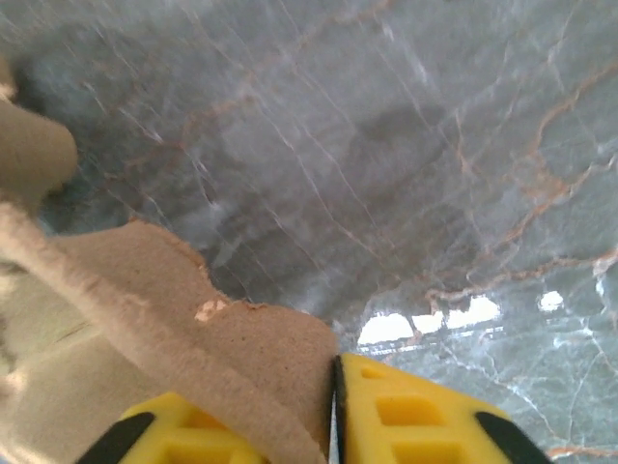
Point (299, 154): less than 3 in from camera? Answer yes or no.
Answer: No.
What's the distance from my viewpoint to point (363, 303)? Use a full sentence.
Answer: In camera coordinates, point (363, 303) has a depth of 5 in.
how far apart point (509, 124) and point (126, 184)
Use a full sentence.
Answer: Measured point to point, point (509, 124) and point (126, 184) are 5 in apart.
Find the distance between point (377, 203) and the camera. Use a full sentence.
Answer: Point (377, 203) has a depth from the camera of 5 in.
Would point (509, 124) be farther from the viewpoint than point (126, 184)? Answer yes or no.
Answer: No.
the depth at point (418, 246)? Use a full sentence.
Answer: Along the camera's viewing axis, point (418, 246) is 5 in out.
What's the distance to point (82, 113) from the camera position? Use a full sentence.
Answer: Looking through the camera, point (82, 113) is about 5 in away.
